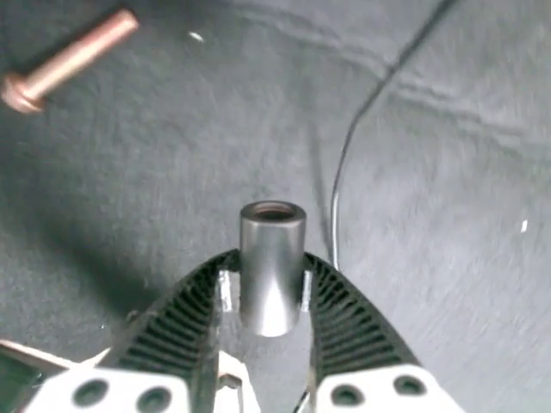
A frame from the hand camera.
The width across the sleeve seen at (x=272, y=270) works out to 18 mm.
Of the sleeve seen at (x=272, y=270) and the black cloth seen at (x=466, y=172), the one in front from the camera's view is the sleeve.
The distance from the camera to the loose bolt seen at (x=66, y=58) comes out to 209 mm.
